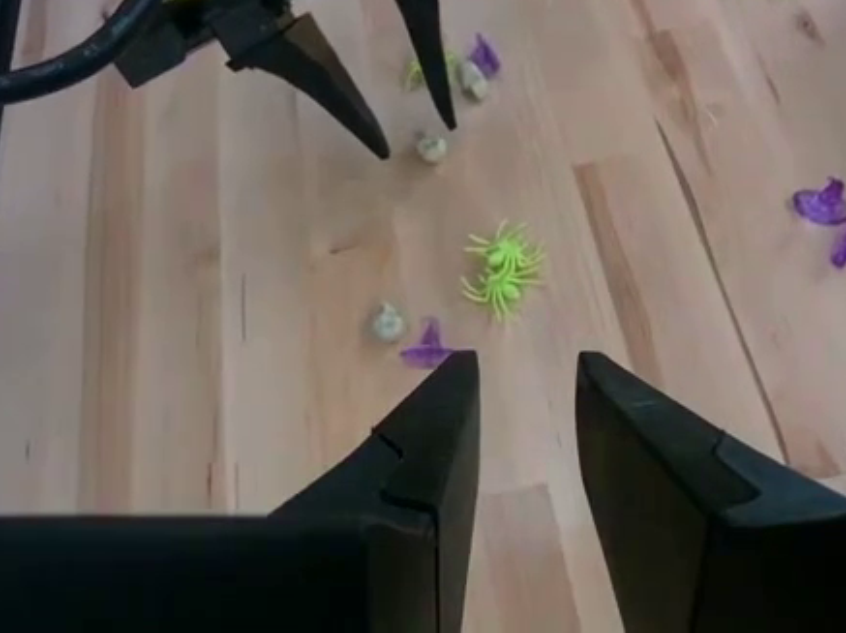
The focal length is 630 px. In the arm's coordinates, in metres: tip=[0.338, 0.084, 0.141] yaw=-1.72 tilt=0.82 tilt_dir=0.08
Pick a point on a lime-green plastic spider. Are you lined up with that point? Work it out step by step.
Lime-green plastic spider: at (508, 252)
Where the gripper would land, going straight down: (598, 486)
Gap right in the picture ≈ -0.032 m
Gap up in the picture ≈ 0.098 m
Picture right, in the arm's axes = (cos(yaw), sin(yaw)) = (cos(-1.72), sin(-1.72)) = (-0.149, -0.989)
Picture up, in the arm's axes = (-sin(yaw), cos(yaw)) = (0.989, -0.149)
Move = gap right × picture right + gap up × picture up = -0.032 × (-0.149, -0.989) + 0.098 × (0.989, -0.149) = (0.102, 0.017) m
Target = tip + move = (0.338, 0.084) + (0.102, 0.017) = (0.440, 0.101) m
Distance to move = √(0.102² + 0.017²) = 0.103 m
Lined up (within 0.02 m)? 0.103 ≥ 0.02, so no
